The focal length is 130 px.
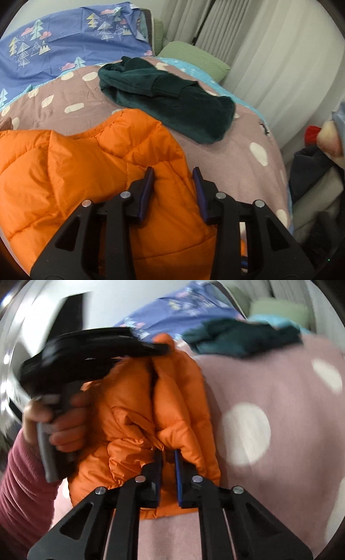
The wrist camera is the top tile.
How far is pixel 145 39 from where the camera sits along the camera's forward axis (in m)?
0.786

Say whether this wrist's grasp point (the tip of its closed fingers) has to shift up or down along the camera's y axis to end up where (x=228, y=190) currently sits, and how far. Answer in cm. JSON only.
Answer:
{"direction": "down", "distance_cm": 6.8}

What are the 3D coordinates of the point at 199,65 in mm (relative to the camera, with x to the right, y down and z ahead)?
(168, -450, 743)

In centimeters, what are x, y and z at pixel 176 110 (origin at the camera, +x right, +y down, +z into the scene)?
(0.9, -6.0, 28.9)

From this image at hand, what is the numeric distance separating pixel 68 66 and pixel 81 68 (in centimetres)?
18.1

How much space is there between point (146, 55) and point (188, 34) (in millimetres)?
437

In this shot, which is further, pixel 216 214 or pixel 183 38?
pixel 183 38

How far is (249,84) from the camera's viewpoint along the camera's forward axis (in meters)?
0.756

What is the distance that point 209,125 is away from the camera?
0.900 feet

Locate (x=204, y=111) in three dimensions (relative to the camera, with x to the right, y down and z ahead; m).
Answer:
(0.075, -0.062, 0.304)

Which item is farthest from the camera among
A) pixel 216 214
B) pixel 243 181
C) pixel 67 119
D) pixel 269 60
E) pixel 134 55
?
pixel 134 55

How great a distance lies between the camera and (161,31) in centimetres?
89.9

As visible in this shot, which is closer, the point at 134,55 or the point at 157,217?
the point at 157,217

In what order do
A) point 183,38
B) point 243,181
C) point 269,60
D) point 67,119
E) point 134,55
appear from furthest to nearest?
1. point 183,38
2. point 134,55
3. point 269,60
4. point 67,119
5. point 243,181

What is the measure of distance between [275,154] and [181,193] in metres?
0.464

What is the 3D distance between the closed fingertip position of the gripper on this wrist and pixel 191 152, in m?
0.142

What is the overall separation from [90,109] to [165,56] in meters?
0.770

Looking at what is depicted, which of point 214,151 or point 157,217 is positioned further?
point 214,151

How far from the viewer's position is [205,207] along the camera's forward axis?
7.1 cm

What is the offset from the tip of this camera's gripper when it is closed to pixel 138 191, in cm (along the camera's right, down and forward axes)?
(-2.2, 0.2, -4.9)

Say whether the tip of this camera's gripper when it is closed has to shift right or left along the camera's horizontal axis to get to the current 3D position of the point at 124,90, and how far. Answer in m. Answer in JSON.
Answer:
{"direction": "left", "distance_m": 0.119}

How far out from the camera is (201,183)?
0.311ft

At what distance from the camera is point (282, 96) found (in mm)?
615

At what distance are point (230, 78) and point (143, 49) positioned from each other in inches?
26.61

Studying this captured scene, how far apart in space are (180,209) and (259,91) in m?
0.942

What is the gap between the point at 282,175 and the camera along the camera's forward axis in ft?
1.051

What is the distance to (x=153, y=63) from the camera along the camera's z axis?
63.8cm
